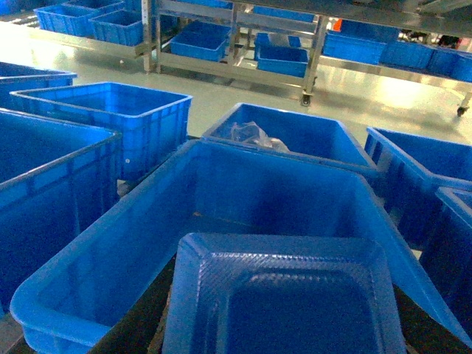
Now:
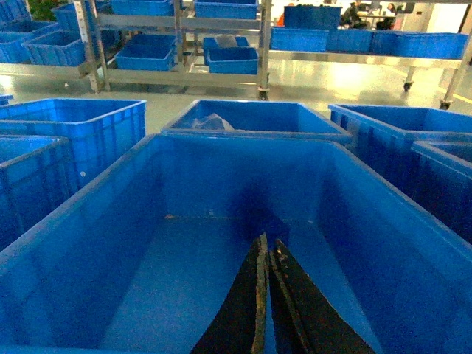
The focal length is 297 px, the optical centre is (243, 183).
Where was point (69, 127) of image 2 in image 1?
[123, 119]
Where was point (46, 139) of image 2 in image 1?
[104, 131]
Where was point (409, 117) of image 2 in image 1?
[449, 152]
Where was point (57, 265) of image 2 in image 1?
[106, 255]
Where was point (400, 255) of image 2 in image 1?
hidden
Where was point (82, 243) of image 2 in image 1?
[126, 237]
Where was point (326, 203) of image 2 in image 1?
[341, 230]
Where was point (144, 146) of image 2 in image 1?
[186, 152]
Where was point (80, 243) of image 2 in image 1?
[124, 238]
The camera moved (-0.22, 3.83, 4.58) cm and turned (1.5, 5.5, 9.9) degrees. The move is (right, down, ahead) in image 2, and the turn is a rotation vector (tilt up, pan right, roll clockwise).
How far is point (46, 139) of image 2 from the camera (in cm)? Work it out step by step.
In image 1: (104, 131)
Lens distortion: small
With the camera's turn undone = (104, 131) rotated by (-1.5, -5.5, -9.9) degrees = (61, 165)
Disparity in y = 165 - 139 = 26 px
Pixels from centre = 165 - 183 = -18 px
Depth = (focal length * move down - pixels from centre * move ahead) / disparity = (297 * 3.83 - (-18) * 4.58) / 26 = (1137.51 - (-82.44)) / 26 = 1219.95 / 26 = 46.9 cm
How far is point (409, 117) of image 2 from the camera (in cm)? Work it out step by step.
In image 1: (449, 152)
Lens distortion: small
With the camera's turn undone = (449, 152) rotated by (-1.5, -5.5, -9.9) degrees = (402, 131)
Disparity in y = 131 - 117 = 14 px
Pixels from centre = 131 - 183 = -52 px
Depth = (focal length * move down - pixels from centre * move ahead) / disparity = (297 * 3.83 - (-52) * 4.58) / 14 = (1137.51 - (-238.16)) / 14 = 1375.67 / 14 = 98.3 cm
